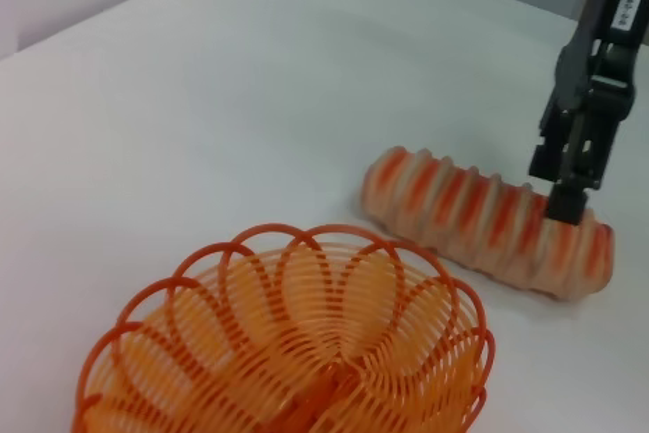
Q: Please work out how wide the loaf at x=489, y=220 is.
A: approx. 2.1 inches
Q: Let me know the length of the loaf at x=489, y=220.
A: approx. 5.5 inches
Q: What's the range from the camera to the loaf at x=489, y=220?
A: approx. 17.6 inches
